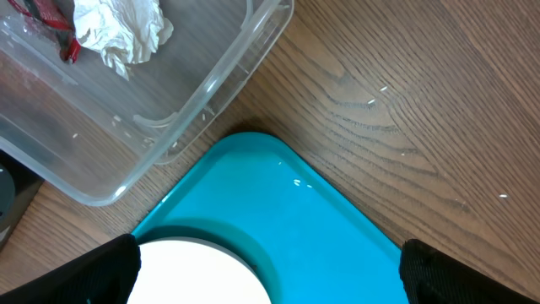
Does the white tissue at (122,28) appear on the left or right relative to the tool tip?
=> Left
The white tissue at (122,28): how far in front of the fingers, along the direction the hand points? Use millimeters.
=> About 134 millimeters
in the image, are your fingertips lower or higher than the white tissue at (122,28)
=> Lower
